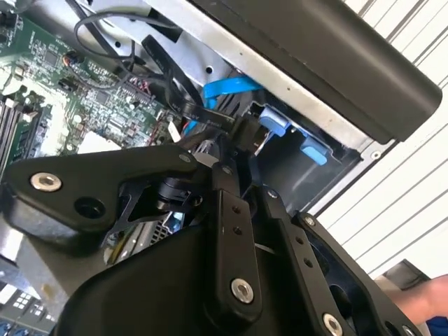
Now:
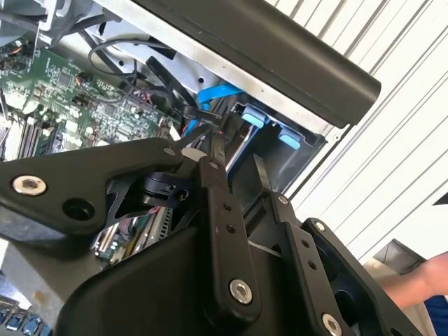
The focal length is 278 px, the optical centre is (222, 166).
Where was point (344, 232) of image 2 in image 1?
[351, 247]
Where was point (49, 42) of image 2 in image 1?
[13, 3]
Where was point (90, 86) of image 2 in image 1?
[80, 68]
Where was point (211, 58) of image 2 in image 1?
[225, 41]
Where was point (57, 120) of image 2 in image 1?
[41, 105]
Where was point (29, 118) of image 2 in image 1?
[8, 100]
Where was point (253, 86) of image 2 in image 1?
[277, 82]
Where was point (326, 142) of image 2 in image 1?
[361, 160]
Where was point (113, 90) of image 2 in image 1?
[107, 75]
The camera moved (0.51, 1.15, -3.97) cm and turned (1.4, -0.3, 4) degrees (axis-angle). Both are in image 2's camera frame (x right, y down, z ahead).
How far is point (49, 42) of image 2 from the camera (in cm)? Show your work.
In image 1: (13, 3)
Lens distortion: small
Corrected for the turn = (13, 3) rotated by (-1.4, 0.3, -4) degrees = (8, 27)
Parallax in x = 8 - 49 = -41 px
Pixels from centre = 8 - 222 = -214 px
Depth = (focal length * move right - pixels from centre * move ahead) / parallax = (278 * 0.51 - (-214) * (-3.97)) / (-41) = (141.78 - 849.58) / (-41) = -707.8 / (-41) = 17.3 cm
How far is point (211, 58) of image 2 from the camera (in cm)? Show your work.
In image 1: (225, 41)
Lens distortion: small
Corrected for the turn = (225, 41) rotated by (-1.4, 0.3, -4) degrees = (218, 49)
Parallax in y = 49 - 58 = -9 px, too small to triangulate
Depth: about 16.6 cm
